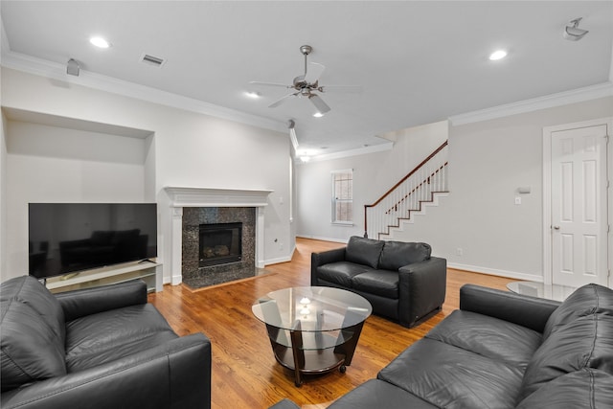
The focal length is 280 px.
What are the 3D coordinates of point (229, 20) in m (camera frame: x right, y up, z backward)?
(-0.70, 1.68, -2.60)

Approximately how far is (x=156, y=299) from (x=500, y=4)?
4.80 m

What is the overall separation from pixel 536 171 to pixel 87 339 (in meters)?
5.93

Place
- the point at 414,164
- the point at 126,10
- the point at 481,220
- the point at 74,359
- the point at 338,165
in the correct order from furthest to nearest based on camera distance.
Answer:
the point at 338,165
the point at 414,164
the point at 481,220
the point at 126,10
the point at 74,359

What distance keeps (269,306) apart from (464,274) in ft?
13.3

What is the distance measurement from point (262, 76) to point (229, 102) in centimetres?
116

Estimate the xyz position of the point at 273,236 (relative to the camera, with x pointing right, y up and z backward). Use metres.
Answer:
(-0.67, -0.64, -5.79)

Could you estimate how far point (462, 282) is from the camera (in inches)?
178

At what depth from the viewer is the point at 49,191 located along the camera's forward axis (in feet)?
12.4

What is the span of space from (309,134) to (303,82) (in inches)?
149

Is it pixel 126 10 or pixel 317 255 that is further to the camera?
pixel 317 255

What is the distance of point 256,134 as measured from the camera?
17.8ft

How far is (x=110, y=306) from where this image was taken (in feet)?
6.98

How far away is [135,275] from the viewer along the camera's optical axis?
3928mm

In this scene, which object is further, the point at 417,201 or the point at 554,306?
the point at 417,201

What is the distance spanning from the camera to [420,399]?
120cm

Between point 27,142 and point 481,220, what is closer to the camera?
point 27,142

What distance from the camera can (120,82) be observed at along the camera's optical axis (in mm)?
3807

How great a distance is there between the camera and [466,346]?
5.43 ft

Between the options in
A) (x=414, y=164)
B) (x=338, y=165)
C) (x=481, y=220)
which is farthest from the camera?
(x=338, y=165)

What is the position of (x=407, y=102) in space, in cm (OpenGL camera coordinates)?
(163, 166, -460)

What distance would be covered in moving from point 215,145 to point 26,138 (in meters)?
2.36

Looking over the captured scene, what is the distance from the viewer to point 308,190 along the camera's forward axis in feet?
33.1
